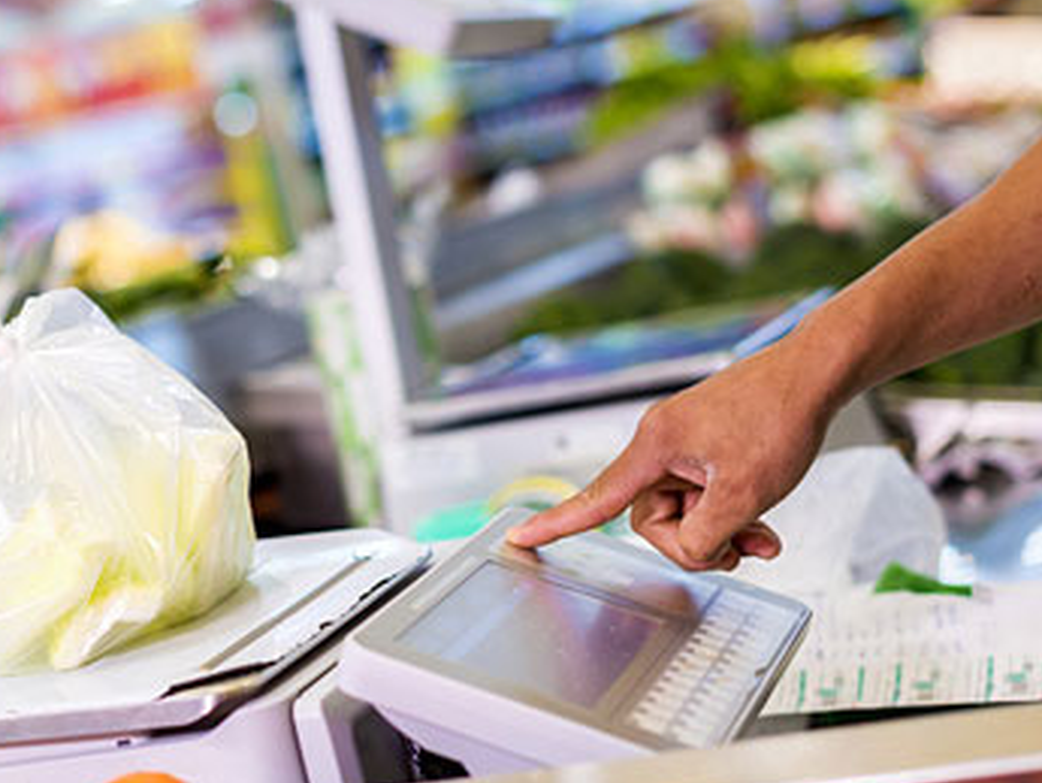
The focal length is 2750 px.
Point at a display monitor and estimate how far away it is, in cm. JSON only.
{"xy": [536, 633], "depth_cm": 138.4}
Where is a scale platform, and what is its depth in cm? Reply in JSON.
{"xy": [92, 696], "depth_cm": 141.5}
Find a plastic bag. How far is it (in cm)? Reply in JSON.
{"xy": [73, 479], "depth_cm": 149.2}
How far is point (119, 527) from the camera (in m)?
1.49
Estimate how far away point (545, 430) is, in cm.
229.9
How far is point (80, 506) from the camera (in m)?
1.49
